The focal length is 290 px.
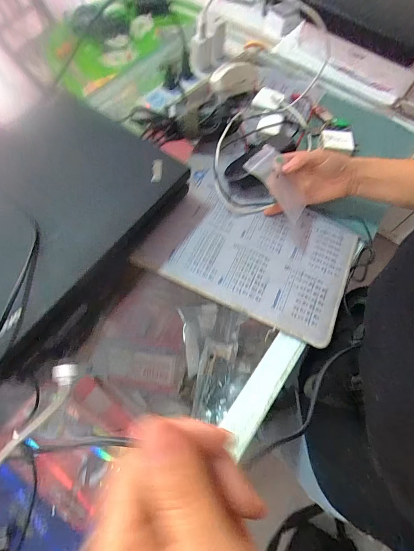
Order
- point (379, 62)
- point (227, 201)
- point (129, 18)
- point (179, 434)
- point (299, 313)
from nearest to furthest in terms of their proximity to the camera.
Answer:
point (179, 434)
point (299, 313)
point (227, 201)
point (379, 62)
point (129, 18)

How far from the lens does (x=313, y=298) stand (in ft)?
1.284

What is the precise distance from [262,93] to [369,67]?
0.293m

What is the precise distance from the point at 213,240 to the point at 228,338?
250 millimetres

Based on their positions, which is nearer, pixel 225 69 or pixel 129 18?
pixel 225 69

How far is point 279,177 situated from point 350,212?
0.473 feet

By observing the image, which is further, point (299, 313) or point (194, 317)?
point (194, 317)

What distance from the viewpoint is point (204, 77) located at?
52.4 cm

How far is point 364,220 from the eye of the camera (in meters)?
0.443

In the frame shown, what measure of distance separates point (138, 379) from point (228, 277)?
28.2 centimetres

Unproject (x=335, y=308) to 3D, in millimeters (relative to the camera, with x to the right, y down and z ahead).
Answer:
(170, 44, 387)

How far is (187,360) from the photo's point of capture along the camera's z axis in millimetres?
568

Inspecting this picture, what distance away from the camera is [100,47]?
3.113 feet

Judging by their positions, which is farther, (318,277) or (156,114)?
(156,114)

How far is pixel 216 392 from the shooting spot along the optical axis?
1.870ft

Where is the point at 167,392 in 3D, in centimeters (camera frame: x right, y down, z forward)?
(-7.5, 22.0, 54.8)

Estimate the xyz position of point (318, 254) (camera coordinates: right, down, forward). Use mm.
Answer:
(160, -29, 419)

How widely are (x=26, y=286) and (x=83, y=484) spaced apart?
0.815 ft

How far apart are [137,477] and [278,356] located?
0.297 meters

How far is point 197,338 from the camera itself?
57.9cm

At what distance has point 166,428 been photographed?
10.9 centimetres

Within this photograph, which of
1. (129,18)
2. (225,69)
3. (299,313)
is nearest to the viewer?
(299,313)

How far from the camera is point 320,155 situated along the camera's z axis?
38.3cm
